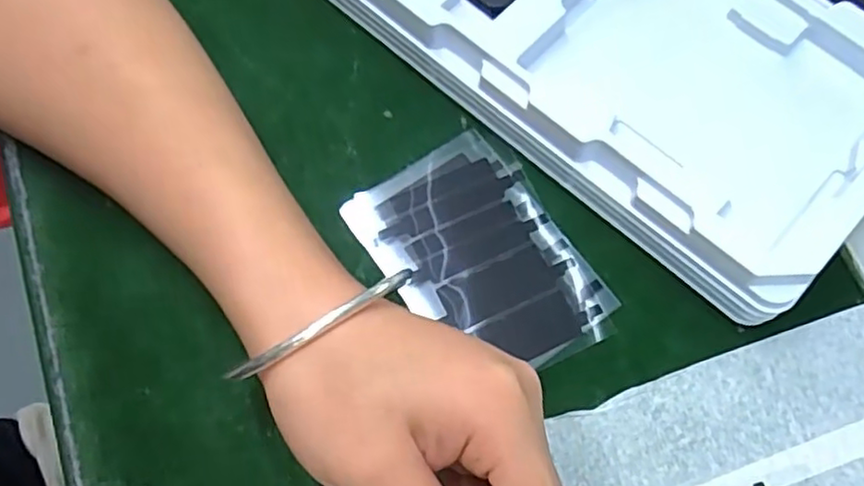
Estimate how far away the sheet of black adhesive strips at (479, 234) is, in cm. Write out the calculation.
Edges: (409, 165), (553, 361)
Real span ≈ 9.4 cm
Span in the image = √((553 − 409)² + (361 − 165)²) = 243 px
Focal length ≈ 670 px
Depth = focal length × real span / span in the image = 670 × 9.4 / 243 = 25.9 cm
